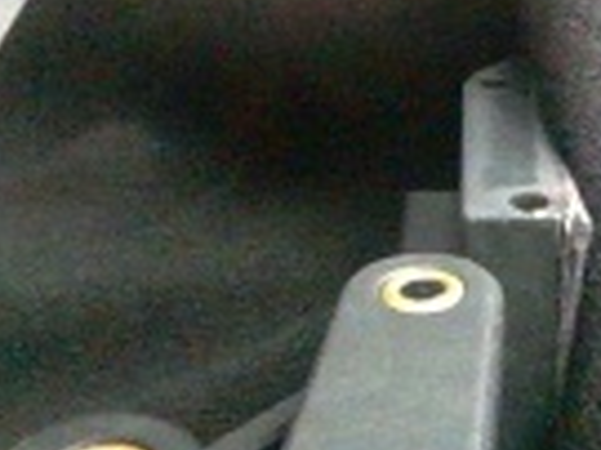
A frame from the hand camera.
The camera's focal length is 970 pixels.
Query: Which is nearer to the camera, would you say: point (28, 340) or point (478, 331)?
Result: point (478, 331)
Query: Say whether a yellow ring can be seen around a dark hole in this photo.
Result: Yes, a yellow ring surrounds a dark hole.
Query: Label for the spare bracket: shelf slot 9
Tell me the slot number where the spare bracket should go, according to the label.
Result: The spare bracket should go in shelf slot 9.
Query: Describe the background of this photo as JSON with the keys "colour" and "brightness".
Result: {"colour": "black", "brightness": "dark"}
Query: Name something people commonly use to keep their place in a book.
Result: A bookmark
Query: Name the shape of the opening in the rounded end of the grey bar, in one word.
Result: Round
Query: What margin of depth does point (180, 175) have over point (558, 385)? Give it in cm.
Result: 6.5 centimeters
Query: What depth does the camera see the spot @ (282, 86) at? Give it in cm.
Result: 14.2 centimeters
